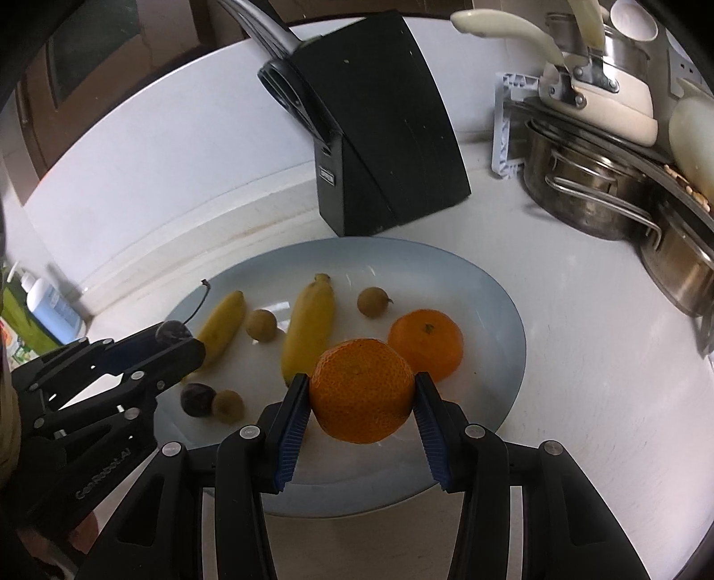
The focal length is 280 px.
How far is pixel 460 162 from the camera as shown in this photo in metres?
0.262

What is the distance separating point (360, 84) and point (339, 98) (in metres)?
0.022

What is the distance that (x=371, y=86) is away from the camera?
171 mm

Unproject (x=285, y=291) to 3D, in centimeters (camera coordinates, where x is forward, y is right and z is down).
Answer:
(24.6, -6.9, -1.4)

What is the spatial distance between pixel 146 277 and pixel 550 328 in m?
0.497

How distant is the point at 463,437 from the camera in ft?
0.228

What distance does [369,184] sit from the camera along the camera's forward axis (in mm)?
242

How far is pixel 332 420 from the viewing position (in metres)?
0.099

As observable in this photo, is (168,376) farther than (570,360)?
No

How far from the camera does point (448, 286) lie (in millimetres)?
212

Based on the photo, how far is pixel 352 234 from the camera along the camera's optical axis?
27.8 cm

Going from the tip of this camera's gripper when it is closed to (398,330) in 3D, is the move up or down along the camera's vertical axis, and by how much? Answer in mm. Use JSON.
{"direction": "up", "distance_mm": 22}

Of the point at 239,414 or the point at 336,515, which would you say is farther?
the point at 239,414

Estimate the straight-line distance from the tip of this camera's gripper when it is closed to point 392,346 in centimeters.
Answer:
4.2

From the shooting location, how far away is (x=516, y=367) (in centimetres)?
14.7

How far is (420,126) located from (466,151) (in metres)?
0.189

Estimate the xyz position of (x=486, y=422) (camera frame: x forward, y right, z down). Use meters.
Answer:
(0.134, 0.071, 0.065)

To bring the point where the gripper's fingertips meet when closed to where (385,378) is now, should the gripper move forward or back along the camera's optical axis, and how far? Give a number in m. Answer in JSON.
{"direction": "back", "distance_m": 0.029}

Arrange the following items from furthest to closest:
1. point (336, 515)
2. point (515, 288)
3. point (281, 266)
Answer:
point (281, 266) → point (515, 288) → point (336, 515)

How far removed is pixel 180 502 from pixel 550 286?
0.285 m

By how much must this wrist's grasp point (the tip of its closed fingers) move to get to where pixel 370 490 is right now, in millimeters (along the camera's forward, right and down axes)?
(-3, 4, 64)

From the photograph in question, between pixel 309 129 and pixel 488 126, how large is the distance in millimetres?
302

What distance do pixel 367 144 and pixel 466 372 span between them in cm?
20.0

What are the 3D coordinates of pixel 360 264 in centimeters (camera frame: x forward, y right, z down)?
(24.4, 0.0, -3.7)

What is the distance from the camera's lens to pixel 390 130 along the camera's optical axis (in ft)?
0.682

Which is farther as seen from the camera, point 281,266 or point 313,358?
point 281,266

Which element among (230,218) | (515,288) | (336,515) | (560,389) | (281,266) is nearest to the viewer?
(336,515)
